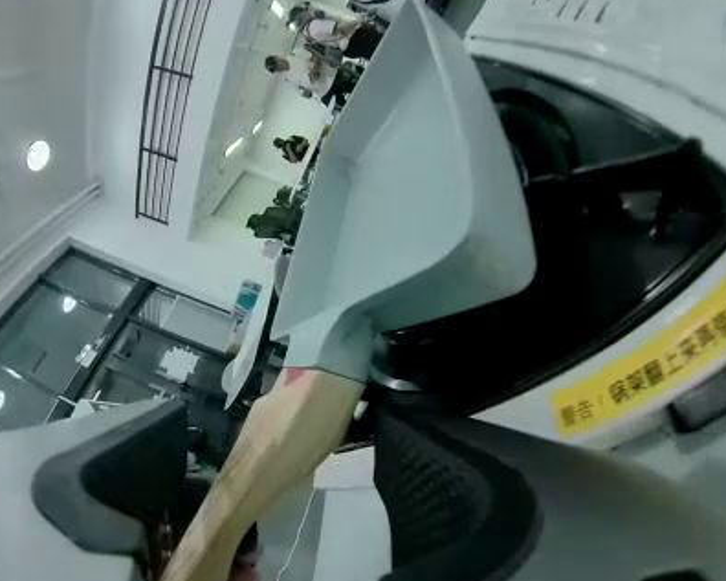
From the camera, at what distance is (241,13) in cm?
233.9

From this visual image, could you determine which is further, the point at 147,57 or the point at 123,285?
the point at 123,285

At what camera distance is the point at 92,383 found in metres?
2.635

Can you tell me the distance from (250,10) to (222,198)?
353.8cm

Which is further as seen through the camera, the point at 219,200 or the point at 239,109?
the point at 219,200

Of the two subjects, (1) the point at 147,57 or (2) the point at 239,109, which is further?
(2) the point at 239,109

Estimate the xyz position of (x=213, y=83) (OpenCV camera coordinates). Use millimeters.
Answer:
(-1939, -2967, 2911)

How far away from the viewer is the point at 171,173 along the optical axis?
3.754 m

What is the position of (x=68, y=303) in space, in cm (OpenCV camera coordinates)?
(-461.3, 32.5, 285.7)

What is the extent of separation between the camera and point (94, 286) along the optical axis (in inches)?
128.63

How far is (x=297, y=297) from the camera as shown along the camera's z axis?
15.1cm

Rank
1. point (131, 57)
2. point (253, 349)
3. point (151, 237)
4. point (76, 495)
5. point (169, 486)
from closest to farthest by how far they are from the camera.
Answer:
point (76, 495) → point (169, 486) → point (253, 349) → point (131, 57) → point (151, 237)

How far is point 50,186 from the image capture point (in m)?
2.536

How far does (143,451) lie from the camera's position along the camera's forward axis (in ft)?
0.171

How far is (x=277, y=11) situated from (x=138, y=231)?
15.202ft

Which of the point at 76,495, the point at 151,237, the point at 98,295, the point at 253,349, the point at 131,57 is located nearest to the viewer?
the point at 76,495

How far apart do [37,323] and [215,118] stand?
4377 millimetres

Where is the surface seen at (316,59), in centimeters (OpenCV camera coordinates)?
(-34.7, -243.8, 237.6)

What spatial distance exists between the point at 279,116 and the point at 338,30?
2.566 metres

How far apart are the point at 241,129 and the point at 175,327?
3.829m

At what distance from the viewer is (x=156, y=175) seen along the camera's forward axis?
12.235ft

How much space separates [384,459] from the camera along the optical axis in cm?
8.4

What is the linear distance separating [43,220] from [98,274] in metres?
1.397
